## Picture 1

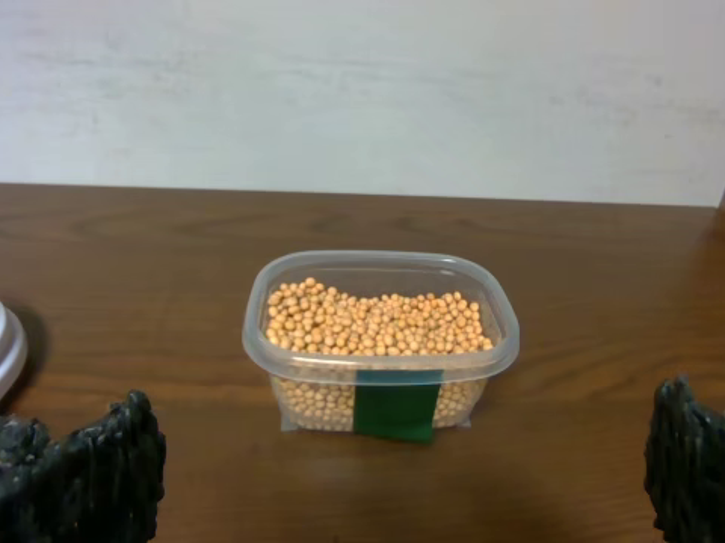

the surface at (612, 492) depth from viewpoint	270mm
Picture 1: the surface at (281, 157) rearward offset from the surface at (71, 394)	266mm
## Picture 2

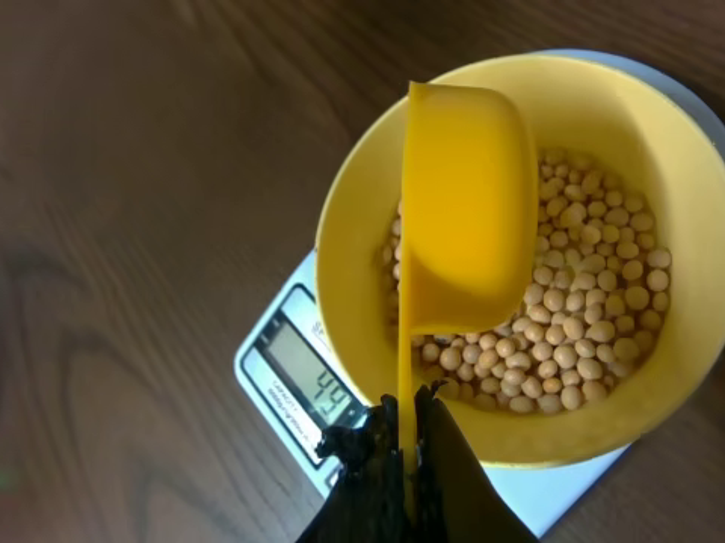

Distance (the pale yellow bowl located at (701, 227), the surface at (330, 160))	191mm
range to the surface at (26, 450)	331mm
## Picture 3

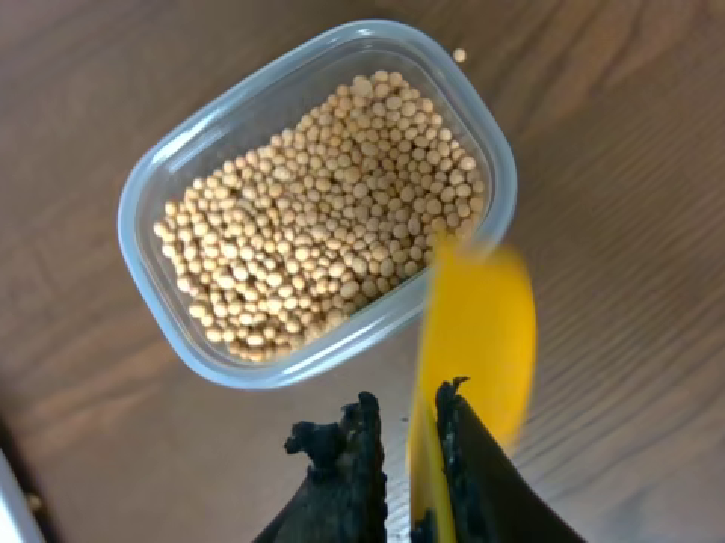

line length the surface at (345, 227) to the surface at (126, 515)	205mm
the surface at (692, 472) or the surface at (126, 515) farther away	The surface at (126, 515)
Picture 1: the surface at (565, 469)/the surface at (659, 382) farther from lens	The surface at (659, 382)
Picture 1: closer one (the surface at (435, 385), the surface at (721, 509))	The surface at (721, 509)
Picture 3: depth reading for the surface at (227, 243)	227mm
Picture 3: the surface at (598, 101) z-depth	255mm
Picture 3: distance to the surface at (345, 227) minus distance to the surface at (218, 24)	-69mm
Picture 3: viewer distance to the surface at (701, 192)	242mm
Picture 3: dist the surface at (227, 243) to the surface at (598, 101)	206mm
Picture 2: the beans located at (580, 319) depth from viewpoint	155mm
